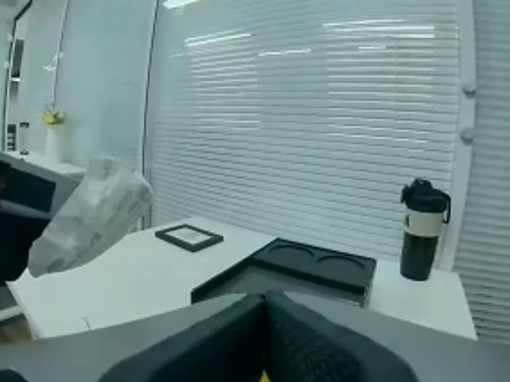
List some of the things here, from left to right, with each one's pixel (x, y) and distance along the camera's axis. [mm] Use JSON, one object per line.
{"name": "black tray", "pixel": [282, 263], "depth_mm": 426}
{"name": "black cap", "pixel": [420, 195], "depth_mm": 508}
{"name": "black and white tumbler", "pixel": [428, 208], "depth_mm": 496}

